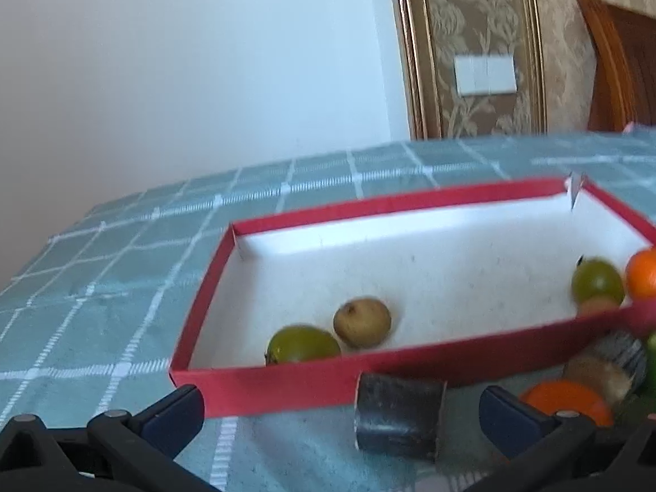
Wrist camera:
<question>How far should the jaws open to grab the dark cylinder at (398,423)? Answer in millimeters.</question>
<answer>Approximately 33 millimeters</answer>
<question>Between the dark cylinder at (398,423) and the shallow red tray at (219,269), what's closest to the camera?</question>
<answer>The dark cylinder</answer>
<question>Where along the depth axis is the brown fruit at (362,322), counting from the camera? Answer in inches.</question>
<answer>Approximately 9 inches</answer>
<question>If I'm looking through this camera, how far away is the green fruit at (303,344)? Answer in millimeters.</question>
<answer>Approximately 194 millimeters</answer>
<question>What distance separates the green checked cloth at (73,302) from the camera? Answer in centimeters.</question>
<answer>Approximately 33 centimeters</answer>
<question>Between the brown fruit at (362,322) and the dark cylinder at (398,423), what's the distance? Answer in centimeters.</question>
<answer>Approximately 7 centimeters</answer>
